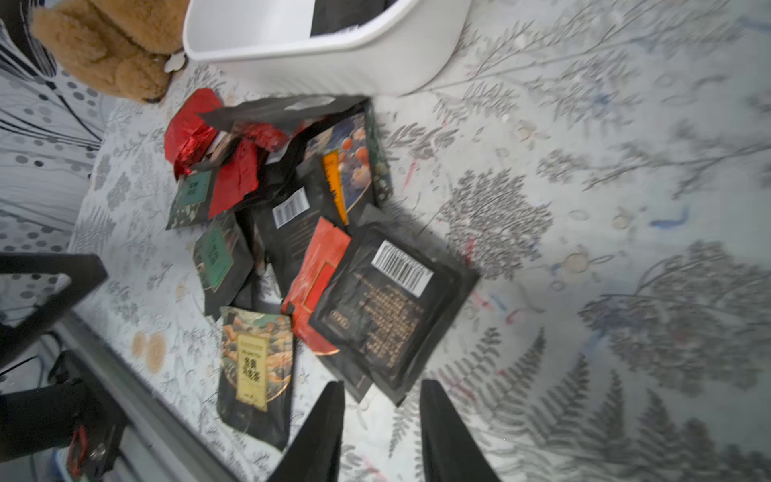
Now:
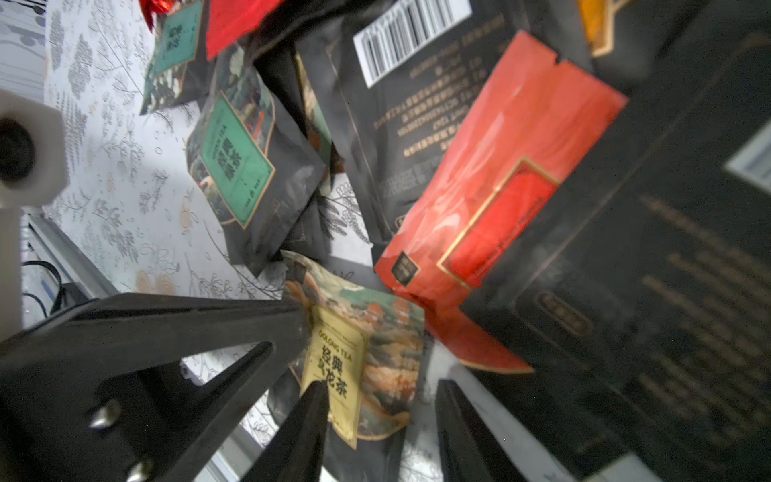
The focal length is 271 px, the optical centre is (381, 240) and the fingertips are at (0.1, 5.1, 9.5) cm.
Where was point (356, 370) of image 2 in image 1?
[263, 362]
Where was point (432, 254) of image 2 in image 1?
[299, 300]
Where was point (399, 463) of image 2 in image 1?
[290, 408]
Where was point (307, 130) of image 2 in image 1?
[253, 243]
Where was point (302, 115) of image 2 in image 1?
[252, 236]
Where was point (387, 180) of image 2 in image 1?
[286, 267]
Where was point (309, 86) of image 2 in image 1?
[255, 224]
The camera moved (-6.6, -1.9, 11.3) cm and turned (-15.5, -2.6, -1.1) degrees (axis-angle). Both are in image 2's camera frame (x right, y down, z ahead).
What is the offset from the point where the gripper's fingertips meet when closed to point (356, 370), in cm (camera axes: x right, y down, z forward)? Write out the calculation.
Match in image 1: (263, 362)
Lens distortion: small
Corrected for the turn = (263, 362) rotated by (15.5, 2.6, 1.1) degrees = (284, 278)
Parallax in y = 278 − 370 = -92 px
Pixels from centre = 278 − 240 = 38 px
Depth = (focal length × move down − pixels from centre × move ahead) / parallax = (271 × (-1.9) − 38 × 11.3) / (-92) = (-514.9 − 429.4) / (-92) = -944.3 / (-92) = 10.3 cm
Right of the camera ≈ -1.0 cm
Down from the camera ≈ 4.6 cm
Offset = (right, down, depth) − fingertips = (-1.0, 4.6, 10.3) − (0.1, 5.1, 9.5) = (-1.1, -0.5, 0.8) cm
Between the fingers? maybe
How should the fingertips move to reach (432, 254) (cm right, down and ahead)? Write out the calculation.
Match in image 1: (299, 300)
Lens distortion: small
Corrected for the turn = (299, 300) rotated by (15.5, 2.6, 1.1) degrees = (314, 224)
Parallax in x = 314 − 432 = -118 px
Pixels from centre = 314 − 381 = -67 px
Depth = (focal length × move right − pixels from centre × move ahead) / parallax = (271 × (-6.6) − (-67) × 11.3) / (-118) = (-1788.6 − (-757.1)) / (-118) = -1031.5 / (-118) = 8.7 cm
Right of the camera = (x − centre x) × depth / focal length = (432 − 381) × 8.7 / 271 = 1.6 cm
Down from the camera = (y − centre y) × depth / focal length = (254 − 240) × 8.7 / 271 = 0.4 cm
Offset = (right, down, depth) − fingertips = (1.6, 0.4, 8.7) − (0.1, 5.1, 9.5) = (1.5, -4.7, -0.8) cm
Between the fingers? no
